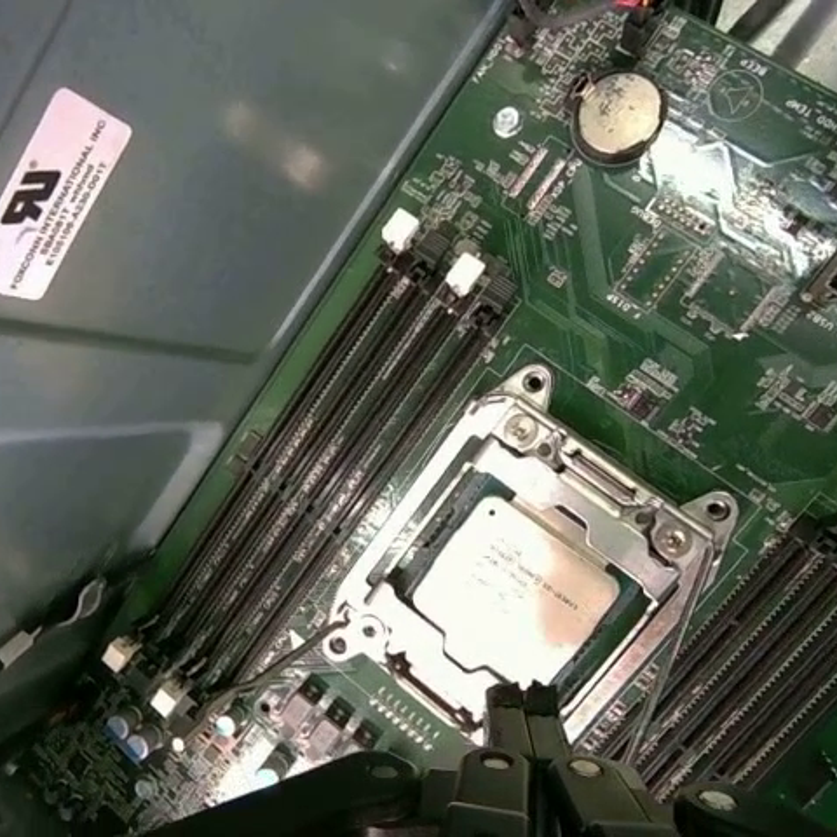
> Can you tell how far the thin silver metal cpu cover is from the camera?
About 16.7 cm.
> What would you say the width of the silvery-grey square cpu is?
About 4.2 cm.
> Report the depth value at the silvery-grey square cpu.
About 17.9 cm.
